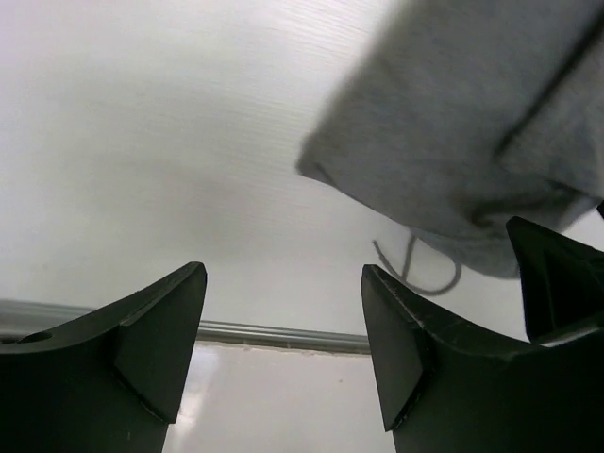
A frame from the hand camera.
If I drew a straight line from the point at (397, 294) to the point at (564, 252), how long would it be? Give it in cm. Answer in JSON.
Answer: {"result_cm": 13.4}
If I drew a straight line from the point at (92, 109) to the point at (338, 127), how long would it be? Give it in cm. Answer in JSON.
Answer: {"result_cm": 18.8}
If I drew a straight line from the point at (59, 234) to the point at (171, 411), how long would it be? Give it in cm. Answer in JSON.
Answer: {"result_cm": 27.7}
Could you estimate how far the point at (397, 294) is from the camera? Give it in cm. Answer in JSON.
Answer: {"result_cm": 10.6}
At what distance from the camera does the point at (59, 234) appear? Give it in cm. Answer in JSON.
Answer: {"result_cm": 32.6}
